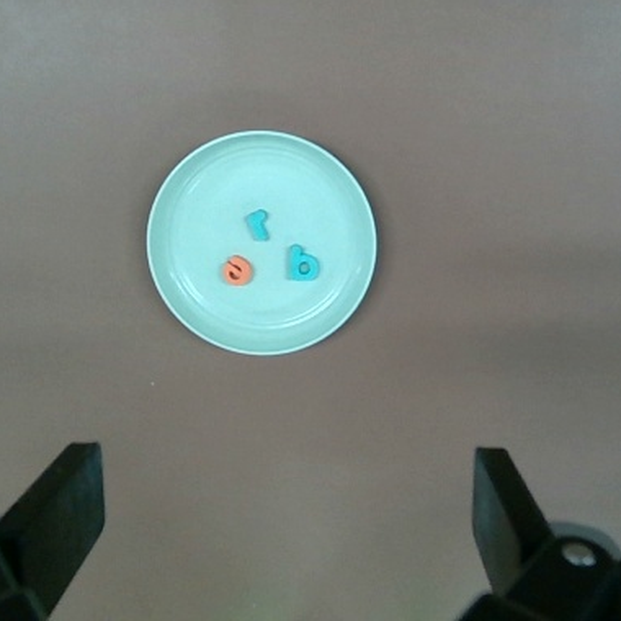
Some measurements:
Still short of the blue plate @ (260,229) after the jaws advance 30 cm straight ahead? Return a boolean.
True
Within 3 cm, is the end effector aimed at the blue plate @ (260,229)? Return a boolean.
False
